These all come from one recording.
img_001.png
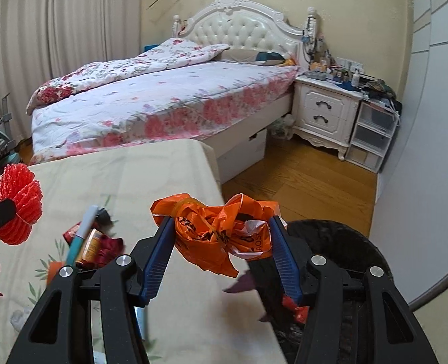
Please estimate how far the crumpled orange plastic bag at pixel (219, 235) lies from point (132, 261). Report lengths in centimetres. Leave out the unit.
4.7
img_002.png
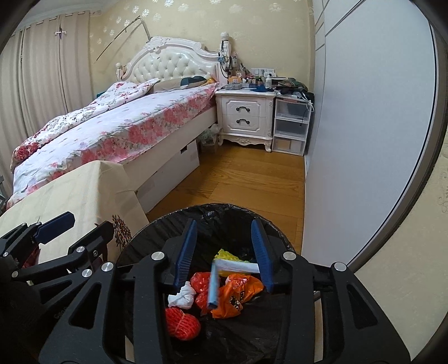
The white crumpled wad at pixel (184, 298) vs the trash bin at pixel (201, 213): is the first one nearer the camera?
yes
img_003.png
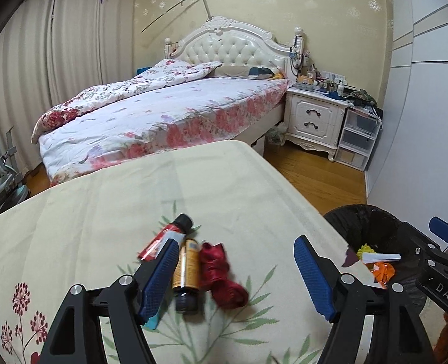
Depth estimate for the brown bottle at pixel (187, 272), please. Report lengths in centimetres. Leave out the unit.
14.4
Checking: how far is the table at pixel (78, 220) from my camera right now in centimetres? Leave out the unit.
21.6
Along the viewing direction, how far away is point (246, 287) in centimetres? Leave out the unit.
15.1
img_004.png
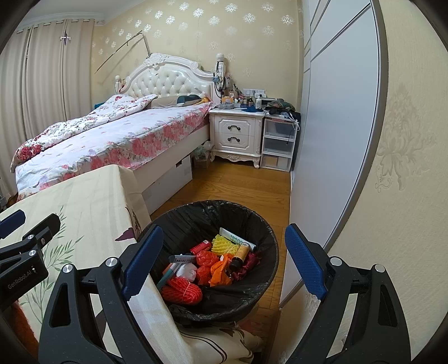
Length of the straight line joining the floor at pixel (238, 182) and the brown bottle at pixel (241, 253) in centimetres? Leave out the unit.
119.5
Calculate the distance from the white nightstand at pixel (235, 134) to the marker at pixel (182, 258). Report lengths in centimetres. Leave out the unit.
145.3
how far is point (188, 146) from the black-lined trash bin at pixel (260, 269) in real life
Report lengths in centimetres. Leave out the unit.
123.9
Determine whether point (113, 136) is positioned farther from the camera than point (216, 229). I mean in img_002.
yes
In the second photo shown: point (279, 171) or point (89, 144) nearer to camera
point (89, 144)
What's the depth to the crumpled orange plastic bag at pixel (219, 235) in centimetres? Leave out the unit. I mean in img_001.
10.5
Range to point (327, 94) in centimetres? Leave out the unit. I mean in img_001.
126.6
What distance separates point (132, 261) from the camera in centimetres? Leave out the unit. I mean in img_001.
7.1
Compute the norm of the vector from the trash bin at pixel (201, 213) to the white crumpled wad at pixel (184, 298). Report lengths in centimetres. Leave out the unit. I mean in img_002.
15.1
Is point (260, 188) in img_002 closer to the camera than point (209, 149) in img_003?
no
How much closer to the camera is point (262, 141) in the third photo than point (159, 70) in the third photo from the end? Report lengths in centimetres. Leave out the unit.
40.8
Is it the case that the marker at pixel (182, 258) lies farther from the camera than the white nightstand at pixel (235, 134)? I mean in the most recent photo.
no
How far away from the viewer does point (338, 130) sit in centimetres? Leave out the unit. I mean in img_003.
134.3
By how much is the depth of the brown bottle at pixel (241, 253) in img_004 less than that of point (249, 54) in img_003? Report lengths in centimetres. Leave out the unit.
136.1
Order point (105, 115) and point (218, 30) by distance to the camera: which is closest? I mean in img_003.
point (105, 115)
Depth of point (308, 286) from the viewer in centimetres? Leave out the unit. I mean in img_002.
5.4
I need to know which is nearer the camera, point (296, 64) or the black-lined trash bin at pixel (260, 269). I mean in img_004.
black-lined trash bin at pixel (260, 269)
